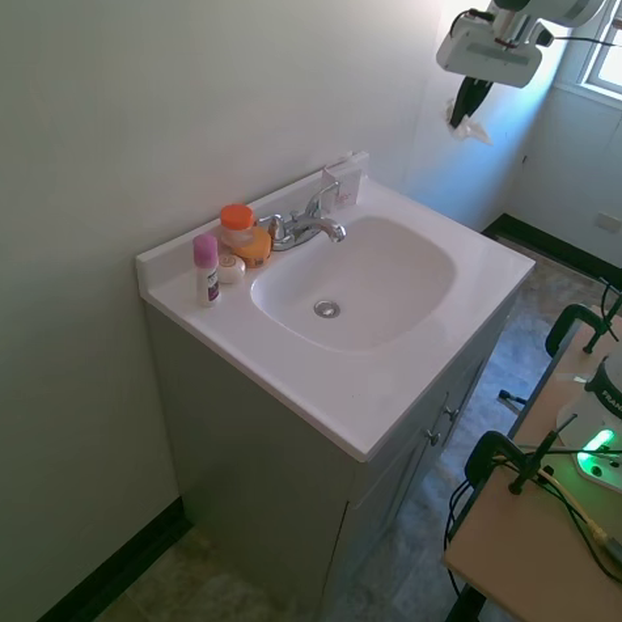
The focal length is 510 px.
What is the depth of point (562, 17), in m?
0.739
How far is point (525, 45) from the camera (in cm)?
86.7
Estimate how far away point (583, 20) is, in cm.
74.8
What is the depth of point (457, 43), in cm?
83.1
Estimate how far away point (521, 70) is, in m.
0.914
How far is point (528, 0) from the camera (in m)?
0.700
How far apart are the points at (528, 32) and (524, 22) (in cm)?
2.1
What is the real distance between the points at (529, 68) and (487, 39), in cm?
12.0
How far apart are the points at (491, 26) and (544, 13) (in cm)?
11.8
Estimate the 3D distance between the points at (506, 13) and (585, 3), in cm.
12.9
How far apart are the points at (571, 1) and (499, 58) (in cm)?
17.3
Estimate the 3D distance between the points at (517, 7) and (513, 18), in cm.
11.0
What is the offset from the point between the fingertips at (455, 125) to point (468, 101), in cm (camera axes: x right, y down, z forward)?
1.4, -2.6, -4.6
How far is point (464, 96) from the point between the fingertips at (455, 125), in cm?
6.1
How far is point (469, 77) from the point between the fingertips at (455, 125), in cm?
9.4
